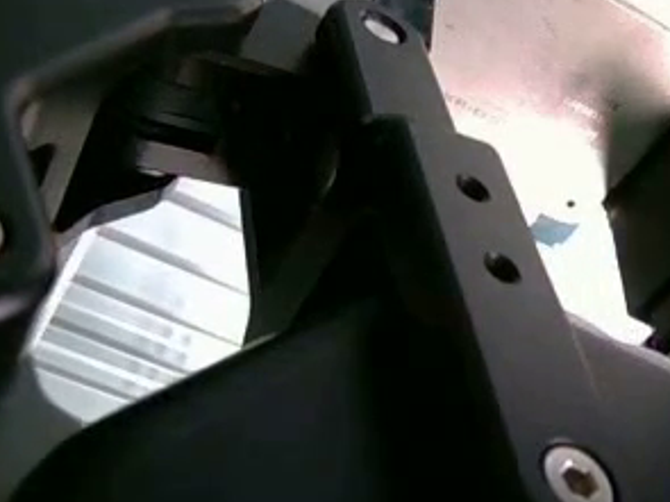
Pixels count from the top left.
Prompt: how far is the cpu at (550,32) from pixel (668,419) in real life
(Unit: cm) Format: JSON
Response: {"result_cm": 7.3}

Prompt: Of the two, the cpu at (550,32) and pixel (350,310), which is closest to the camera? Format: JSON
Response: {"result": "pixel (350,310)"}

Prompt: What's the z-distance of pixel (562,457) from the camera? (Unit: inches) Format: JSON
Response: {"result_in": 2.7}

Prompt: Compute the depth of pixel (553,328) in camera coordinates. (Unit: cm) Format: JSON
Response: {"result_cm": 7.9}

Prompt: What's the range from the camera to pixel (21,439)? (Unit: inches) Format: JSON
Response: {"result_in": 2.8}

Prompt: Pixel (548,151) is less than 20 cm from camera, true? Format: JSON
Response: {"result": true}

